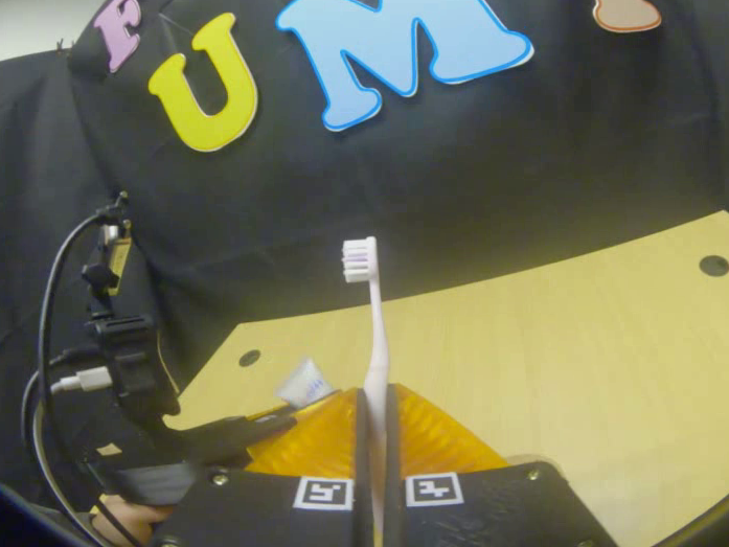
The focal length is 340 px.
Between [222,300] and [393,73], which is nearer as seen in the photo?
[393,73]

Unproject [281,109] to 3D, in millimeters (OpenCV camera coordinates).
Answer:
(-154, -335, 531)

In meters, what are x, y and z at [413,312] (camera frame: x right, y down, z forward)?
(0.083, 0.076, 0.566)

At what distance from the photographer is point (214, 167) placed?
643mm

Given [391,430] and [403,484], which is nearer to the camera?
[403,484]

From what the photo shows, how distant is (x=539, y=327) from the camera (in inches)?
15.69

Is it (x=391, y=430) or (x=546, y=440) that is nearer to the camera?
(x=391, y=430)

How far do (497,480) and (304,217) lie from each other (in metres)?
0.618

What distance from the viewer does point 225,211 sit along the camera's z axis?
0.690 meters

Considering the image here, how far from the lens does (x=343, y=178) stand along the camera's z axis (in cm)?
56.5

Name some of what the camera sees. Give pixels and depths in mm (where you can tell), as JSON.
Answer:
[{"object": "tube", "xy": [304, 381]}, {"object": "table", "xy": [593, 384], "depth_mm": 281}]

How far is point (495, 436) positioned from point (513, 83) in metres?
0.504

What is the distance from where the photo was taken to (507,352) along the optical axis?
38.8cm

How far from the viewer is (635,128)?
335 millimetres

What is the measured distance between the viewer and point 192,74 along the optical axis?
0.536 m

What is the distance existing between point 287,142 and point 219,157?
0.178 metres

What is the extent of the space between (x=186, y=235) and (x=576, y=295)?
84.0cm

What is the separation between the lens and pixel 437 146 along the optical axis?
472mm
